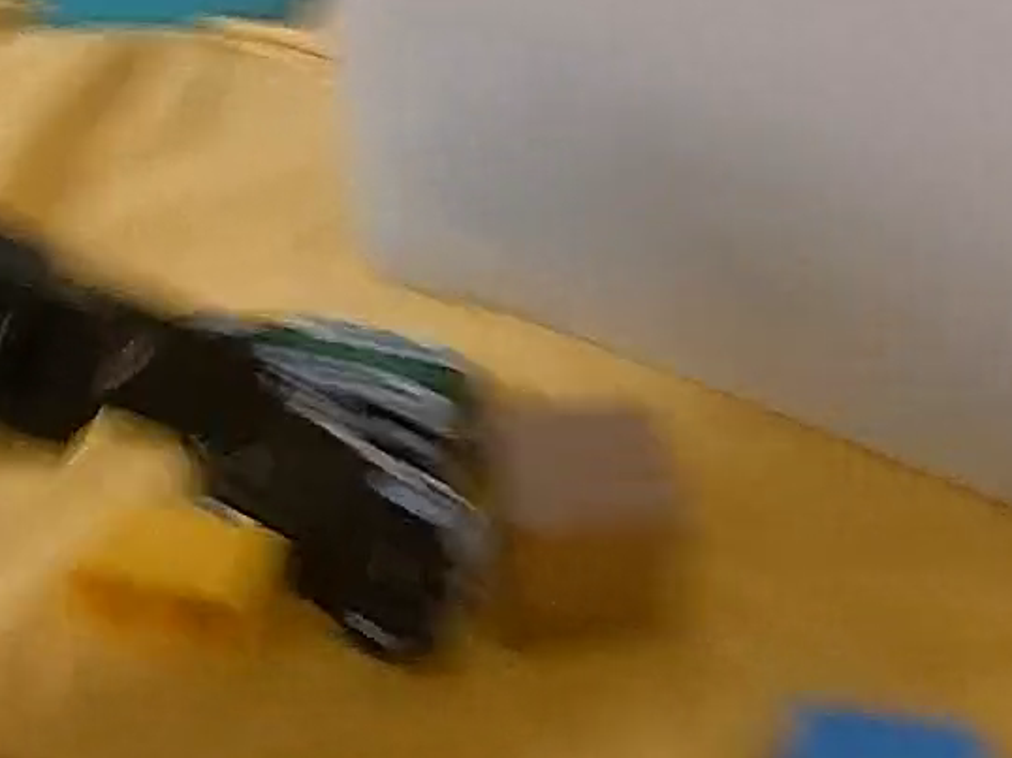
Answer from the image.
**Question:** is a 55 millimeters opening between the fingers too small for the brown cube located at column 582, row 489?
A. Yes
B. No
**Answer:** B.

**Question:** Using the brown cube located at column 582, row 489 as the anchor, say whether the yellow brick located at column 164, row 565 is right or left of it in the image.
A. left
B. right
**Answer:** A.

**Question:** Is the yellow brick located at column 164, row 565 narrow enough to fit between gripper fingers opened all the way to 50 millimeters?
A. Yes
B. No
**Answer:** A.

